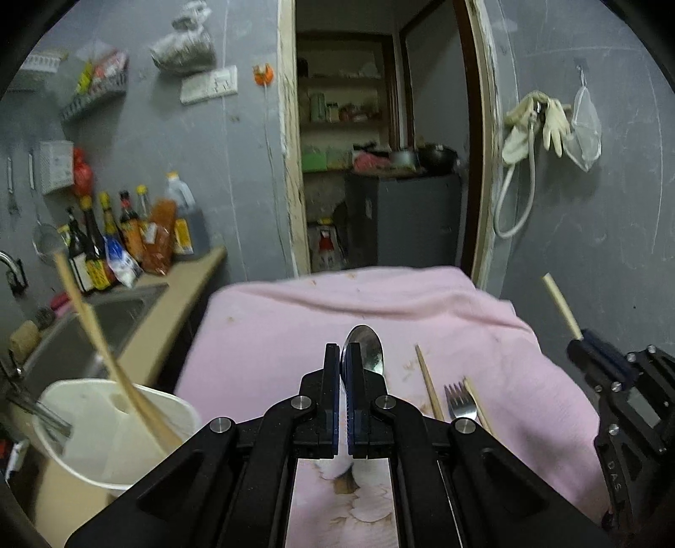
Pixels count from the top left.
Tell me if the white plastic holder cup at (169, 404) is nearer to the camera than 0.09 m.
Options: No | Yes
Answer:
No
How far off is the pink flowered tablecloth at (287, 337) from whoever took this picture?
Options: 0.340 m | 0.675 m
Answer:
0.340 m
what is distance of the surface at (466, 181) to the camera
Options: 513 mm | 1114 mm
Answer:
1114 mm
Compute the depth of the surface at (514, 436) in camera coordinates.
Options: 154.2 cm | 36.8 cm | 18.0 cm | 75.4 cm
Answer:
18.0 cm
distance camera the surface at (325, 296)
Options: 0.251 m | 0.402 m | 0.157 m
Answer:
0.402 m
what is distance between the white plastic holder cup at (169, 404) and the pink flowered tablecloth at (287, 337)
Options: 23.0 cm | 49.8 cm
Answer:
23.0 cm
